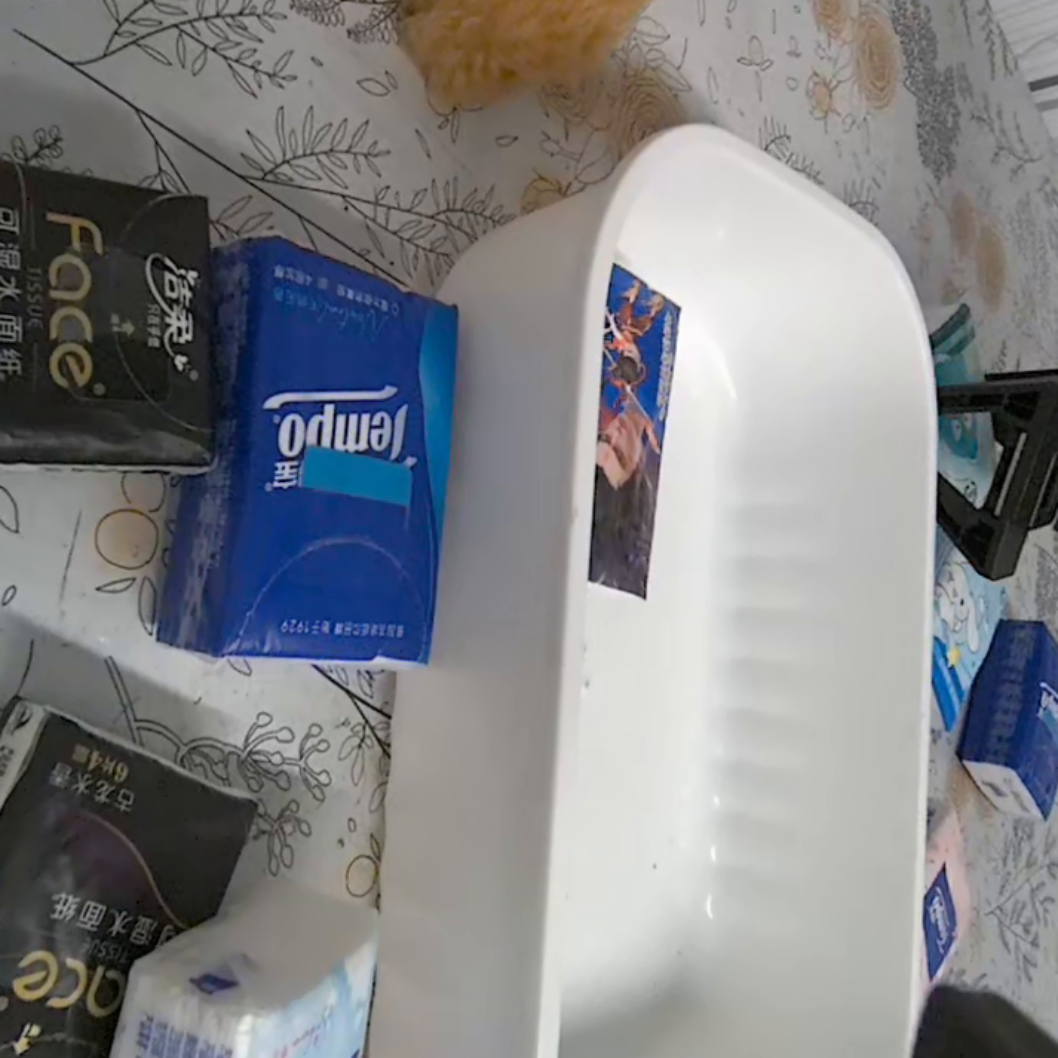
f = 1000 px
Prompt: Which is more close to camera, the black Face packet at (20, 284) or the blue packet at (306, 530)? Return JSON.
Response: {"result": "black Face packet"}

